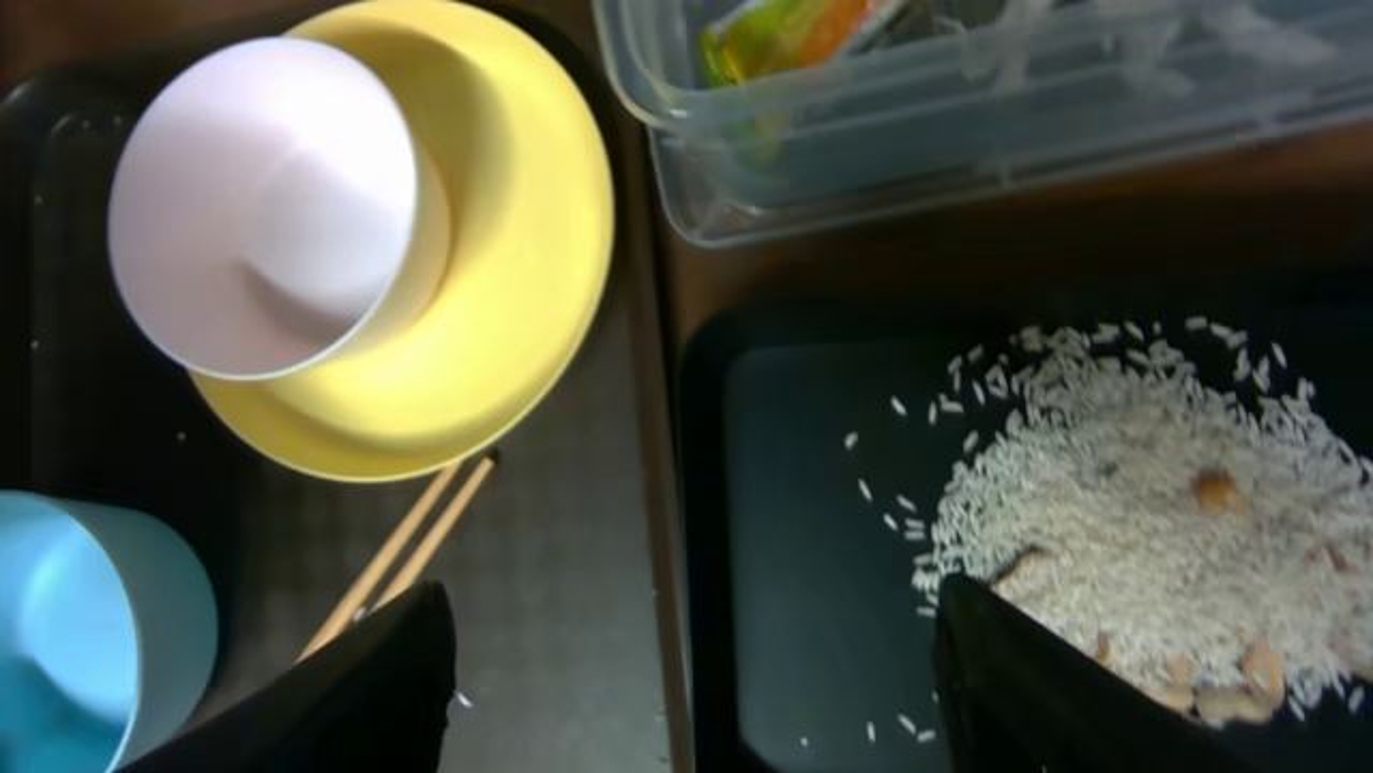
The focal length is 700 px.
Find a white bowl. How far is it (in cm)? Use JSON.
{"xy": [279, 202], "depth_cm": 28.2}
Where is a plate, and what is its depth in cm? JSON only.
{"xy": [382, 415], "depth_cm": 27.3}
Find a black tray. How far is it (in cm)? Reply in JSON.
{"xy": [812, 636], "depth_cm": 24.1}
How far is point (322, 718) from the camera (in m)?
0.063
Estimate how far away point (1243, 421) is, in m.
0.222
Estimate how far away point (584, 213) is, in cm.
26.3
